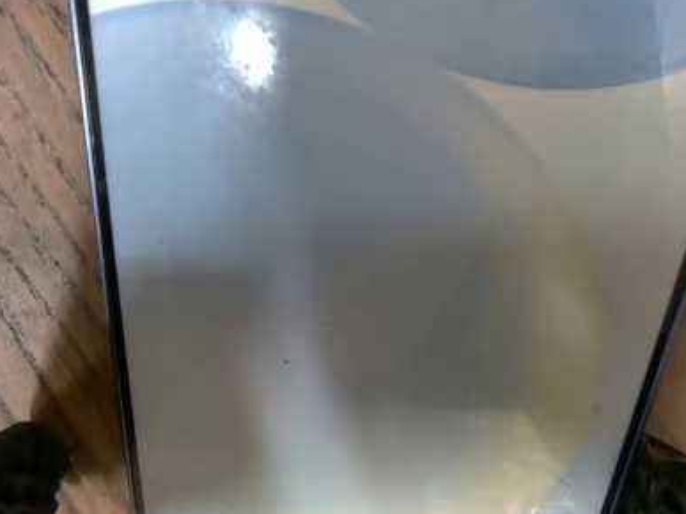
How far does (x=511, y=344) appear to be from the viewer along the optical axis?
88 millimetres

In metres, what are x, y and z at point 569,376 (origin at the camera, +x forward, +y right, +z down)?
(0.090, 0.035, 0.019)

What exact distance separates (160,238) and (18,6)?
0.112ft

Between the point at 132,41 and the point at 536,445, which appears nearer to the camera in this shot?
the point at 132,41

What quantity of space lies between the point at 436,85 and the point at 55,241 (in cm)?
5.8

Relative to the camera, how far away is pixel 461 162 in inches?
3.04

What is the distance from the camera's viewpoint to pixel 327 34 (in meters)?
0.07

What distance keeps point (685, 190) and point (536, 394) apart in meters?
0.04

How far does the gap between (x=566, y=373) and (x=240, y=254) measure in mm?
53

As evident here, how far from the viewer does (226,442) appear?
0.314 ft

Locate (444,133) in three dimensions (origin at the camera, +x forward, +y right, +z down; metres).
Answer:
(0.076, 0.013, -0.016)

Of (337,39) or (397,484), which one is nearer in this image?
(337,39)

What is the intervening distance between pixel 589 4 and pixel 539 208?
0.03 metres

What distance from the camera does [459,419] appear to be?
0.09 meters

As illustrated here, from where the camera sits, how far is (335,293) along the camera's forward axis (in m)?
0.09

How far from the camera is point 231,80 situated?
73 mm

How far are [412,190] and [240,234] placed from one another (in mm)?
25

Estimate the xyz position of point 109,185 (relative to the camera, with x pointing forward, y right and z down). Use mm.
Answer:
(79, -32, -10)

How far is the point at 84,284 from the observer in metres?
0.09

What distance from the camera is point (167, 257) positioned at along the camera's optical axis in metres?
0.08

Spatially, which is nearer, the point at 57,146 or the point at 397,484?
the point at 57,146
